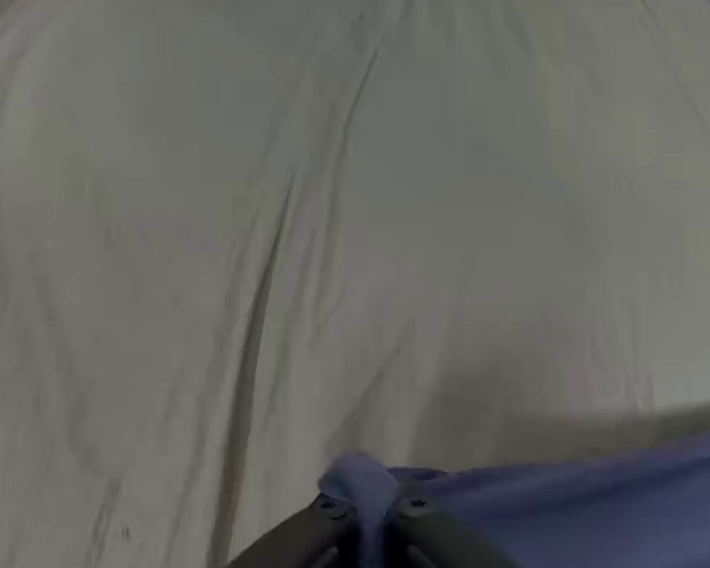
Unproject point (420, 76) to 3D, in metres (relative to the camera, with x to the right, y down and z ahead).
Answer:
(0.039, -0.126, 0.242)

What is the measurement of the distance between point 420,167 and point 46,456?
210 mm

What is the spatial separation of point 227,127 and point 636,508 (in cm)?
26.3

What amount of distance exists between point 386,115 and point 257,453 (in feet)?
0.58

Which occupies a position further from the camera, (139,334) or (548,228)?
(548,228)

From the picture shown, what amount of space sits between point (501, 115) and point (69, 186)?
0.24 m

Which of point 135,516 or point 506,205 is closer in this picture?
point 135,516

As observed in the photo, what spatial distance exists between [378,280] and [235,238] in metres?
0.06

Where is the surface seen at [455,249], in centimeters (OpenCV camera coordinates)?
(4.4, -1.5, 18.4)

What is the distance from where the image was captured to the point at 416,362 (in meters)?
0.16

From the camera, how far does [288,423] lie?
0.15m

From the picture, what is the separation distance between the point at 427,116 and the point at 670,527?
0.24 m

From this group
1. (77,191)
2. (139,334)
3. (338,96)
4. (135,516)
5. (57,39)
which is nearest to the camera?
(135,516)

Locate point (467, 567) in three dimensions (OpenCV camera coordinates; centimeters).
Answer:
(2.0, 5.1, 6.5)

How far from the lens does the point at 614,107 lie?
251 mm

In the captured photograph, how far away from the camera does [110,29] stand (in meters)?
0.27

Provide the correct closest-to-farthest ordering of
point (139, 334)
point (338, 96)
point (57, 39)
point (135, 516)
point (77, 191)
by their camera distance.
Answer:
point (135, 516), point (139, 334), point (77, 191), point (338, 96), point (57, 39)

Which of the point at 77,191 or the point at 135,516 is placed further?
the point at 77,191

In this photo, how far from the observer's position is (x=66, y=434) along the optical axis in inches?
5.38

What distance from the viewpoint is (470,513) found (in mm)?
134

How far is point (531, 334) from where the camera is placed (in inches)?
6.61

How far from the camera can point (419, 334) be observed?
0.542 feet

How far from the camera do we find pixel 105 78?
23.4cm
